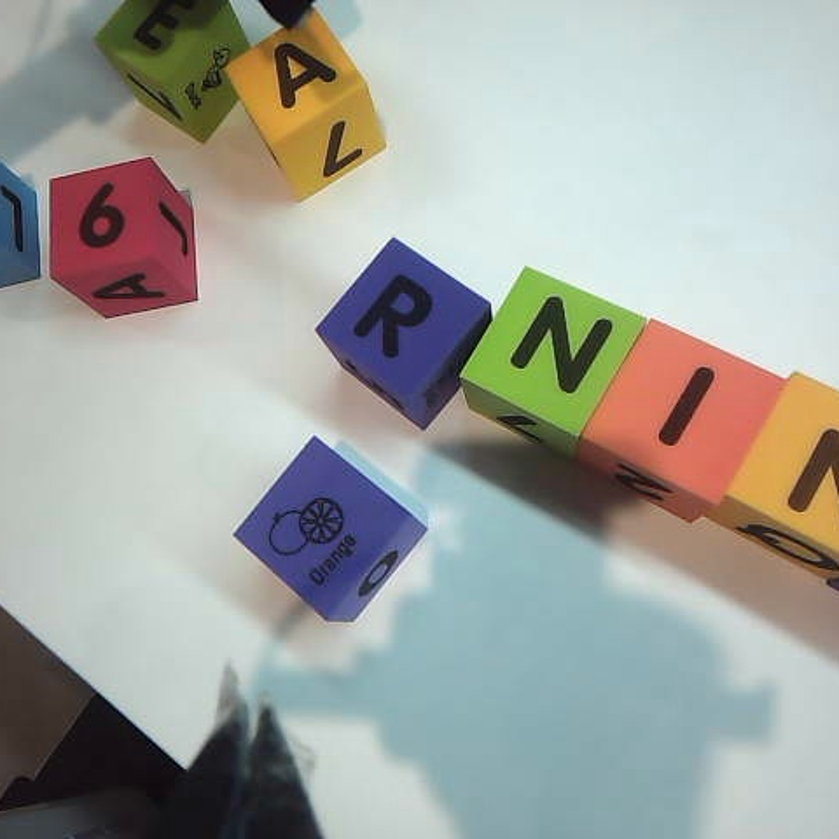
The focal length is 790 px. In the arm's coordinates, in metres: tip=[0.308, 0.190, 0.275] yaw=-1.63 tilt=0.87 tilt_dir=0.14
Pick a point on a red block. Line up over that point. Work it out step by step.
Red block: pixel (123, 226)
Where the gripper would land: (448, 682)
Gap right in the picture: about -0.139 m
Gap up in the picture: about 0.197 m
Picture right, in the arm's axes = (cos(yaw), sin(yaw)) = (cos(-1.63), sin(-1.63)) = (-0.059, -0.998)
Picture up, in the arm's axes = (-sin(yaw), cos(yaw)) = (0.998, -0.059)
Move = gap right * picture right + gap up * picture up = -0.139 * (-0.059, -0.998) + 0.197 * (0.998, -0.059) = (0.205, 0.127) m
Goal = tip + move = (0.308, 0.190) + (0.205, 0.127) = (0.513, 0.317) m
Distance to move = sqrt(0.205^2 + 0.127^2) = 0.241 m
Already lined up (within 0.02 m)? 0.241 >= 0.02, so no
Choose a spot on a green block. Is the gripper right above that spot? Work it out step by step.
Green block: pixel (542, 367)
Where the gripper would land: (448, 682)
Gap right in the picture: about 0.044 m
Gap up in the picture: about 0.117 m
Picture right, in the arm's axes = (cos(yaw), sin(yaw)) = (cos(-1.63), sin(-1.63)) = (-0.059, -0.998)
Picture up, in the arm's axes = (-sin(yaw), cos(yaw)) = (0.998, -0.059)
Move = gap right * picture right + gap up * picture up = 0.044 * (-0.059, -0.998) + 0.117 * (0.998, -0.059) = (0.114, -0.051) m
Goal = tip + move = (0.308, 0.190) + (0.114, -0.051) = (0.422, 0.139) m
Distance to move = sqrt(0.114^2 + (-0.051)^2) = 0.125 m
Lined up (within 0.02 m)? 0.125 >= 0.02, so no
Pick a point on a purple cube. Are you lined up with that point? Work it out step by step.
Purple cube: pixel (406, 327)
Where the gripper would land: (448, 682)
Gap right in the picture: about -0.008 m
Gap up in the picture: about 0.138 m
Picture right, in the arm's axes = (cos(yaw), sin(yaw)) = (cos(-1.63), sin(-1.63)) = (-0.059, -0.998)
Picture up, in the arm's axes = (-sin(yaw), cos(yaw)) = (0.998, -0.059)
Move = gap right * picture right + gap up * picture up = -0.008 * (-0.059, -0.998) + 0.138 * (0.998, -0.059) = (0.138, 0.000) m
Goal = tip + move = (0.308, 0.190) + (0.138, 0.000) = (0.446, 0.190) m
Distance to move = sqrt(0.138^2 + 0.000^2) = 0.138 m
Lined up (within 0.02 m)? 0.138 >= 0.02, so no
